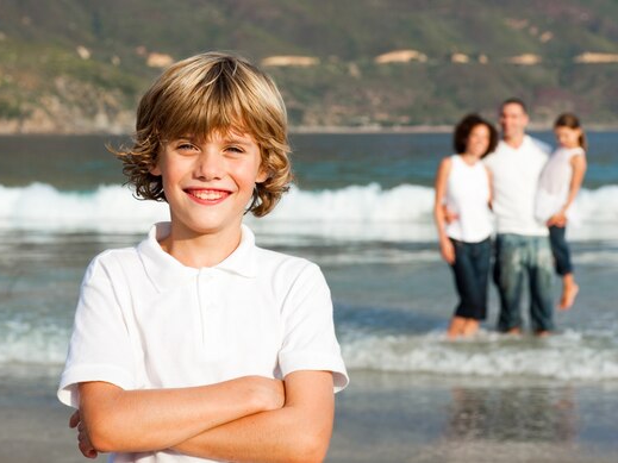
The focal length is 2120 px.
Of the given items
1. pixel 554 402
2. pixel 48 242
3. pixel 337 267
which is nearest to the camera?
pixel 554 402

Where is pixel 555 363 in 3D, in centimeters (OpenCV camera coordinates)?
(171, 92, 1470)

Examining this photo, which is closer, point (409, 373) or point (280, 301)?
point (280, 301)

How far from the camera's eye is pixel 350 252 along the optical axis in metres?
28.4

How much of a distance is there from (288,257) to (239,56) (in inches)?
16.7

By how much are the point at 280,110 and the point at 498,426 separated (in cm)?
801

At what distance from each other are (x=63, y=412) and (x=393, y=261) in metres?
13.8

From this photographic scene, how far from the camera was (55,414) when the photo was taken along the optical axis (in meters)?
12.5

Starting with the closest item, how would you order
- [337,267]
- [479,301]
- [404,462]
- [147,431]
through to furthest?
[147,431], [404,462], [479,301], [337,267]

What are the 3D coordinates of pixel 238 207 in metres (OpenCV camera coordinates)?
(-0.14, -0.05, 4.22)

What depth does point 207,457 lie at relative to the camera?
4118 millimetres

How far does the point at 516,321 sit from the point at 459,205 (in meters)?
1.28

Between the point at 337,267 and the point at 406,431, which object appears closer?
the point at 406,431

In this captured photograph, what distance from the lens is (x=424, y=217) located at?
44857 millimetres

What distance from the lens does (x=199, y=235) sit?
4.25 metres

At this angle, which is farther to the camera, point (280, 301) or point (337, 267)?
point (337, 267)

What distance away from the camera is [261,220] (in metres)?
40.3

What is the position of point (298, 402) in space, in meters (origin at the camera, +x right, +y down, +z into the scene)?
(-0.02, 0.33, 4.13)

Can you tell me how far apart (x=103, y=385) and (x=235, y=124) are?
568 mm

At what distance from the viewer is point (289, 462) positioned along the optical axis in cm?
413

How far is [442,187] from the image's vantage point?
16.1 m

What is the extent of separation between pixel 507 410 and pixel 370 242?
1901cm

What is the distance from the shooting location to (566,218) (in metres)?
16.8
